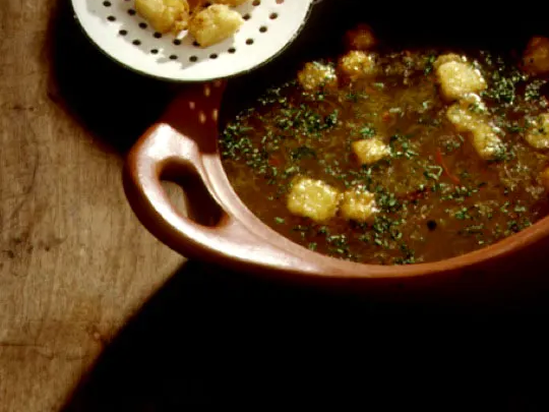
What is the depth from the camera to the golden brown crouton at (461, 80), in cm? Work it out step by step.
Opposite edges: (436, 81), (485, 81)
Actual span parallel to the image plane ≈ 2.3 cm
Span in pixels = 485 - 436 = 49 px
Focal length ≈ 1710 px
Distance = focal length · actual span / span in pixels = 1710 · 2.3 / 49 = 80.3 cm
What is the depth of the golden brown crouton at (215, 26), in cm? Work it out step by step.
Opposite edges: (192, 41), (239, 13)
Actual span parallel to the image plane ≈ 2.5 cm
Span in pixels = √((239 - 192)² + (41 - 13)²) = 55 px
Distance = focal length · actual span / span in pixels = 1710 · 2.5 / 55 = 77.7 cm
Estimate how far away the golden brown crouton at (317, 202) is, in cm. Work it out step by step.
Opposite edges: (288, 192), (338, 209)
Actual span parallel to the image plane ≈ 2.5 cm
Span in pixels = √((338 - 288)² + (209 - 192)²) = 53 px
Distance = focal length · actual span / span in pixels = 1710 · 2.5 / 53 = 80.7 cm
